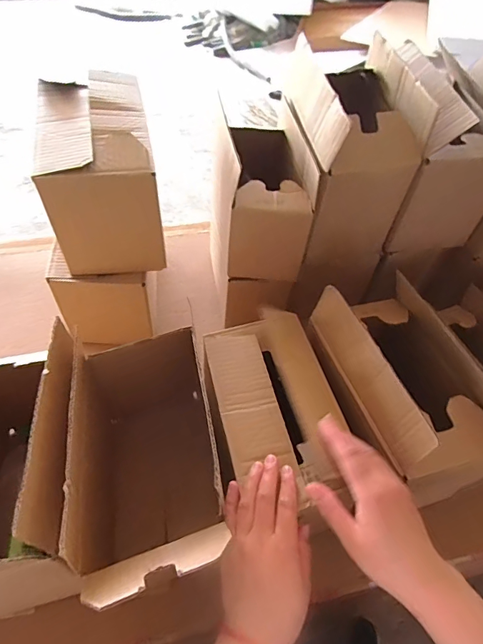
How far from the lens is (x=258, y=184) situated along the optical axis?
55.1 centimetres

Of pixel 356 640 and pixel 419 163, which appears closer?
pixel 419 163

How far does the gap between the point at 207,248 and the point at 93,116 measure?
366 mm

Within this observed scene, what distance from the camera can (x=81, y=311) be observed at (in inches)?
24.22

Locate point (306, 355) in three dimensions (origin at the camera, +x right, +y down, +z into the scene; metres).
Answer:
(0.078, 0.040, 0.505)

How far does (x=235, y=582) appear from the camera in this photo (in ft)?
1.174

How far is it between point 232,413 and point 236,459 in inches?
2.07

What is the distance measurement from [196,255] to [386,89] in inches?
16.85

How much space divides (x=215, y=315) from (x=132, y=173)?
1.108 ft

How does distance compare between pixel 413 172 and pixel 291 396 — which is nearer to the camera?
pixel 291 396

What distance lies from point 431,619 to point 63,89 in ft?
2.253

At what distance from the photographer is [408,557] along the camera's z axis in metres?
0.334

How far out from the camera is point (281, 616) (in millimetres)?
337

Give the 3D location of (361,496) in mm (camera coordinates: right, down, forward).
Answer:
(101, 147, 355)

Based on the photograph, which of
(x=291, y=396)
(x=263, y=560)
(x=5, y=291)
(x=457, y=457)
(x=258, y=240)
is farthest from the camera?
(x=5, y=291)

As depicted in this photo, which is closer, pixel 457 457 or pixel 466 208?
pixel 457 457

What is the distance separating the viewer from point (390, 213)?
1.951ft

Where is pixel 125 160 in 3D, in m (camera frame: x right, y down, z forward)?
(-0.130, -0.181, 0.471)

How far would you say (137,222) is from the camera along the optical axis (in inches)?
20.34

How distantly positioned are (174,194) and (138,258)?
1.919 metres

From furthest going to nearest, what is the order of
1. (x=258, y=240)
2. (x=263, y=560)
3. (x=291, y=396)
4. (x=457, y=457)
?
(x=258, y=240) > (x=457, y=457) > (x=291, y=396) > (x=263, y=560)

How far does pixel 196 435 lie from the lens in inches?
21.70

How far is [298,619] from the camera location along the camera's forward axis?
339mm
